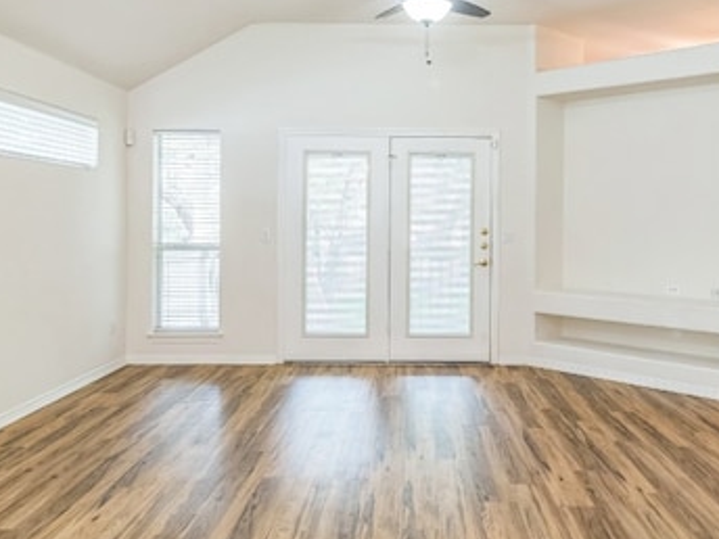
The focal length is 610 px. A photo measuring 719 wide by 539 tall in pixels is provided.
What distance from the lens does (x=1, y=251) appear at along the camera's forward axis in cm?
425

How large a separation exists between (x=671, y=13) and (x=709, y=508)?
3.92 m

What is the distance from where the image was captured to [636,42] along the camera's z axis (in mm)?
5498

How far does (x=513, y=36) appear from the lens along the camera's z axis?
5.31 m

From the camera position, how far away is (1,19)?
3.93m

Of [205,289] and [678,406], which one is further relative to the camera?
[205,289]

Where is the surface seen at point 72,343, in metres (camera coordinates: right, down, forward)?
(-2.14, 0.54, 5.10)

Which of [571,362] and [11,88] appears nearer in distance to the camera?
[11,88]

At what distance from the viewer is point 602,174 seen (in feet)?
17.4

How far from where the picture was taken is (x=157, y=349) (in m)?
5.91

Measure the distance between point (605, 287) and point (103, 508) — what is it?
4162 millimetres

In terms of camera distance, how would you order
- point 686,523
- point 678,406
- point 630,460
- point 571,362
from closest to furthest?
1. point 686,523
2. point 630,460
3. point 678,406
4. point 571,362

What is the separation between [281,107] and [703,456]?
4.31m

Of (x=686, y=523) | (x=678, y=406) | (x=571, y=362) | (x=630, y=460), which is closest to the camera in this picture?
(x=686, y=523)

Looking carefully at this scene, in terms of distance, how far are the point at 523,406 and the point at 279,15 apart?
12.4ft

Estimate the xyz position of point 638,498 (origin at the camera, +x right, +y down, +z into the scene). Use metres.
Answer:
(1.33, 1.09, 2.86)

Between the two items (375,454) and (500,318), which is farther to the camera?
(500,318)

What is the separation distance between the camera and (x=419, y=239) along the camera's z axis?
5599 mm

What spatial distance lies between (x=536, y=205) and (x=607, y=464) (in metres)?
2.68

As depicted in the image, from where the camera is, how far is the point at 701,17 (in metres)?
4.74

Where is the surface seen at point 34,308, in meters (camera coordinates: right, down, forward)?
(-2.19, 0.24, 4.62)

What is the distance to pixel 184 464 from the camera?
3.56 meters

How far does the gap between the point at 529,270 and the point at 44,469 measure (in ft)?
12.5
